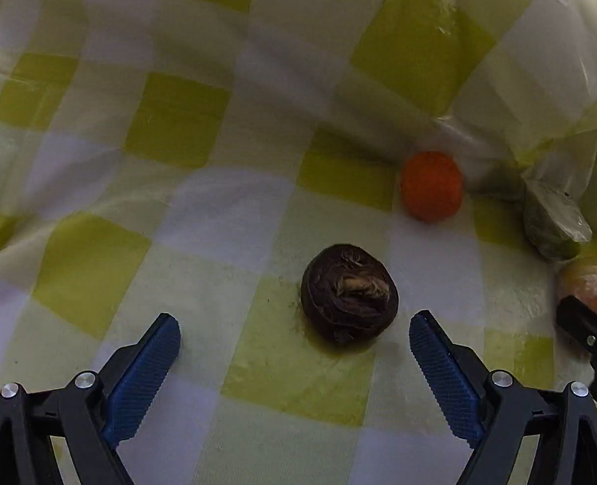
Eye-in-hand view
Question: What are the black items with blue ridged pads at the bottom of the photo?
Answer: They are the fingers of a gripper.

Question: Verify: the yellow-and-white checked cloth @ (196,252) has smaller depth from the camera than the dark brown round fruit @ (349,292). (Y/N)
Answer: N.

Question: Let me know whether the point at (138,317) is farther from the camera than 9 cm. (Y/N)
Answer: Y.

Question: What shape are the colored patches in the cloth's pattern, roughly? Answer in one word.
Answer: Square

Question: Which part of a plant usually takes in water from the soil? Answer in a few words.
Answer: The roots

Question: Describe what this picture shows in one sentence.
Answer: A gripper with blue pads is over a yellow-green and white checked cloth holding a dark brown round item, a small orange item and some other things at the right edge.

